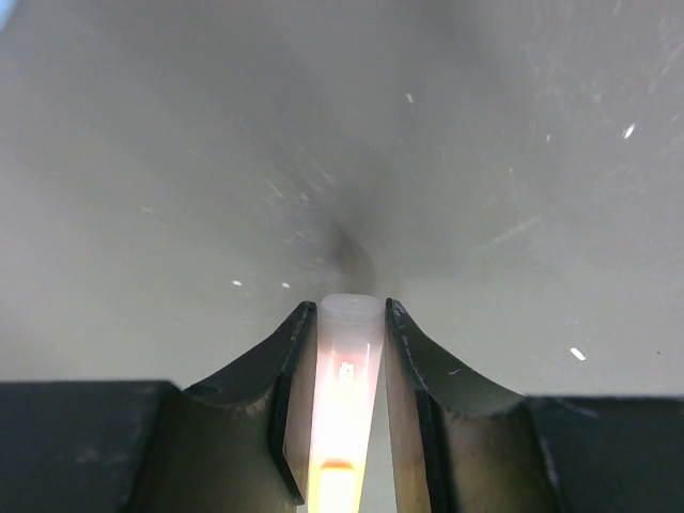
Between pixel x=560, y=401 and pixel x=257, y=174, the lens is nearest to pixel x=560, y=401.
Straight-line distance, pixel x=208, y=400 to pixel x=560, y=401: 54 mm.
Of pixel x=350, y=35 and pixel x=208, y=400, the shallower in depth is pixel x=208, y=400.
Of the two, pixel x=144, y=408 and pixel x=171, y=250, the one nearest the camera is pixel x=144, y=408.
